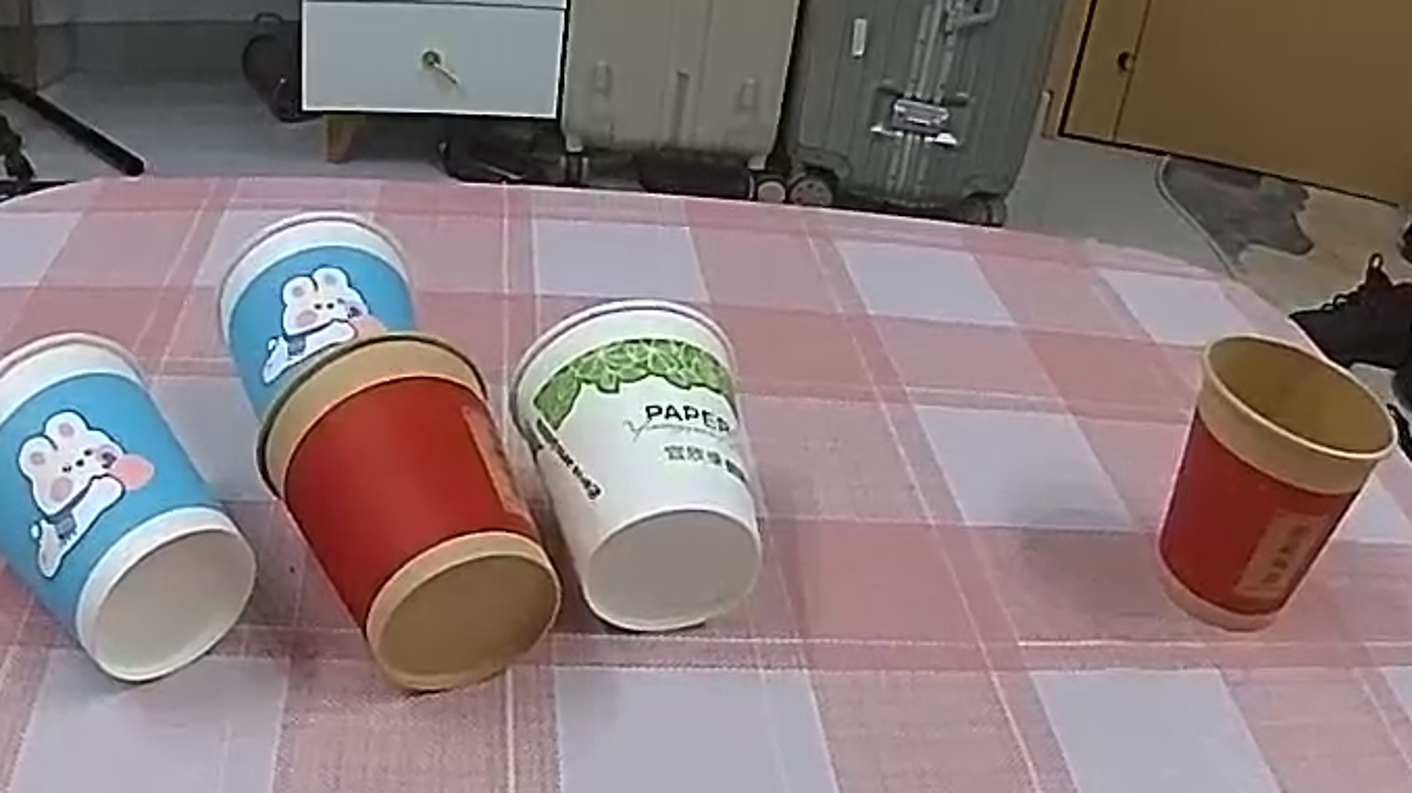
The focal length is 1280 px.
Moving the red cup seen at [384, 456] the least distance sideways to touch a side border, which border, left or right, would it touch?
Left

Pushing the red cup from its left side in the image, would it travel toward the edge or the middle of the photo?
The middle

